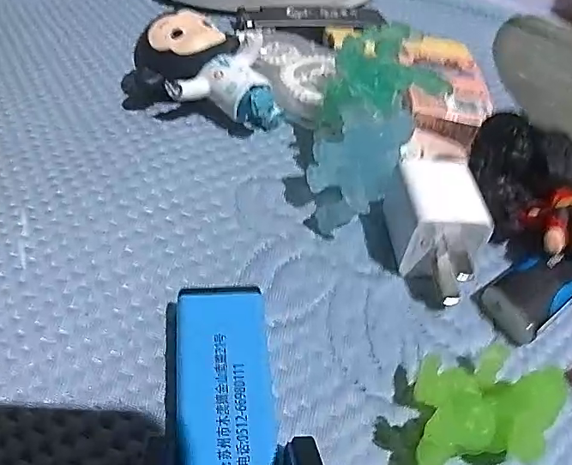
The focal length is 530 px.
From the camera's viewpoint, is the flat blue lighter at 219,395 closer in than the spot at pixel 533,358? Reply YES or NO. YES
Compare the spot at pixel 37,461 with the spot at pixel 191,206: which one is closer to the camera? The spot at pixel 37,461
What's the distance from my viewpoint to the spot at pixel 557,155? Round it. 7in
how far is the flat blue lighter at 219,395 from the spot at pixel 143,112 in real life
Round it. 5in
